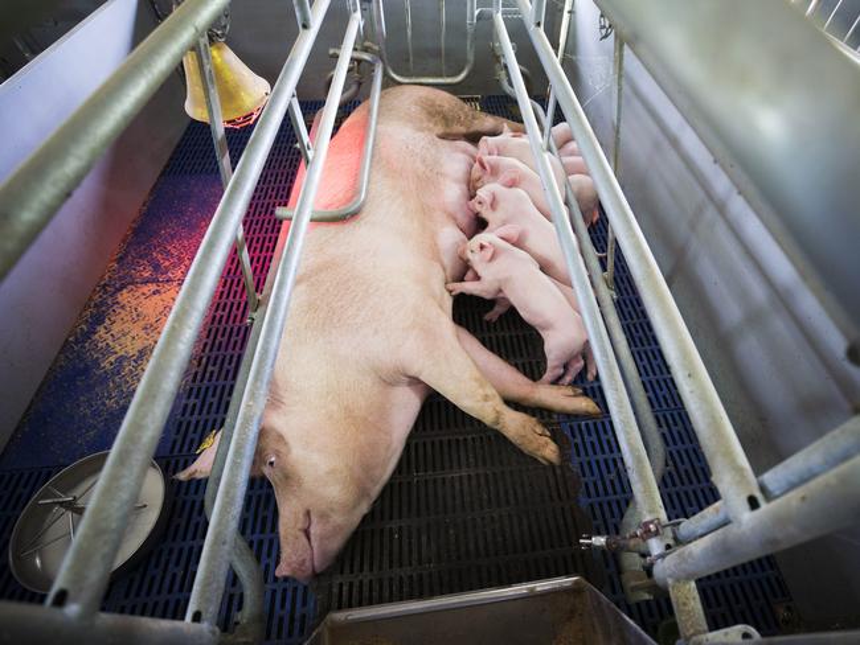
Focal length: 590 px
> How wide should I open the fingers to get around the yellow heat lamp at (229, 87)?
19.2 centimeters.
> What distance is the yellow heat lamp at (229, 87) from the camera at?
121.3 centimeters.
